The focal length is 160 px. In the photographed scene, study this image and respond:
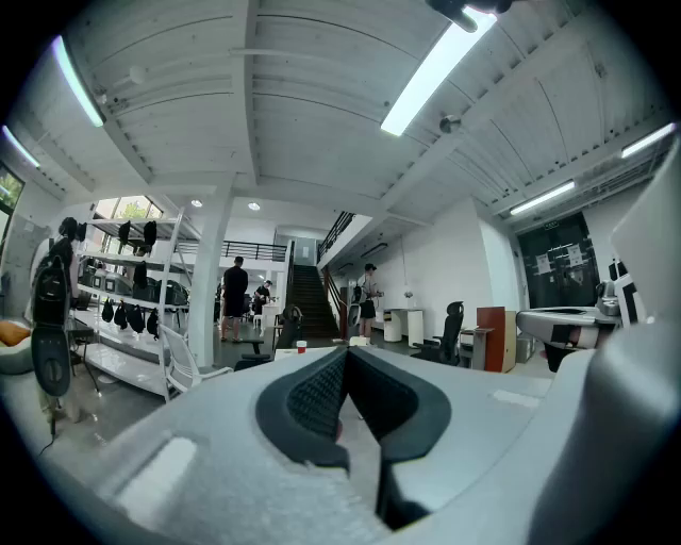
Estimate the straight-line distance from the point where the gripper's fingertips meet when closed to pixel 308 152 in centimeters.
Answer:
217.8

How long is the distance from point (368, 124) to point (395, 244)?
3.151m

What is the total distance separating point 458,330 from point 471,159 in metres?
2.224

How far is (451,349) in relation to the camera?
1611 millimetres

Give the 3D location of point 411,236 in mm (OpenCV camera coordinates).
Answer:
(1619, -731, 3573)

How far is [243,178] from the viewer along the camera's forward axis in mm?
1884

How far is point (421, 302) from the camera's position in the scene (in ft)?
10.170

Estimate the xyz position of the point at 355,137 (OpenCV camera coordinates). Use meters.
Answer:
(0.145, -1.427, 1.469)

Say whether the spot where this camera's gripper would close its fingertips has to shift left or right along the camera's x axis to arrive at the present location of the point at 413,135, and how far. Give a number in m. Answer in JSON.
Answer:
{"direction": "right", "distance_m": 0.763}

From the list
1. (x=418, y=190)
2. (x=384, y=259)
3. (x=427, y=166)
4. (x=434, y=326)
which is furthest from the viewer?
(x=384, y=259)

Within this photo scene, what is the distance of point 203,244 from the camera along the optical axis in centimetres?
156.1

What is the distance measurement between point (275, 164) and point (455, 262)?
3208 mm

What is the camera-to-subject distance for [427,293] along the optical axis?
2.997 meters

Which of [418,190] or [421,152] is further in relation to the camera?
[418,190]

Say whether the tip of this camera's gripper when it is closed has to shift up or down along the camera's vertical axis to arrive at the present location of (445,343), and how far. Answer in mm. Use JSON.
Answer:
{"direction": "down", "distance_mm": 860}

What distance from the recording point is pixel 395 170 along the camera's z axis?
1932 mm

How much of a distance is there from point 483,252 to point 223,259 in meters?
6.749

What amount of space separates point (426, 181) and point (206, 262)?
314.1cm

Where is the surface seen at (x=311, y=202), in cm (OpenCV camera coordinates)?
(-47.2, -97.7, 228.1)

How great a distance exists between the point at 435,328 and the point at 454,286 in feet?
2.884

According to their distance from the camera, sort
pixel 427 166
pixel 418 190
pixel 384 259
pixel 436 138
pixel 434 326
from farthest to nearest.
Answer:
pixel 384 259 > pixel 434 326 > pixel 418 190 > pixel 427 166 > pixel 436 138

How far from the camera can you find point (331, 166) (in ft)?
6.282

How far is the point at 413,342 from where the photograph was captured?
107.97 inches

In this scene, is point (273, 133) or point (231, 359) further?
point (231, 359)

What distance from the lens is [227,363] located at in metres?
1.669

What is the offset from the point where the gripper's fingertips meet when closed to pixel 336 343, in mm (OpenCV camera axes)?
(-140, 1649, 3284)

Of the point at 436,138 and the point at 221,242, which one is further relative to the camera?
the point at 221,242
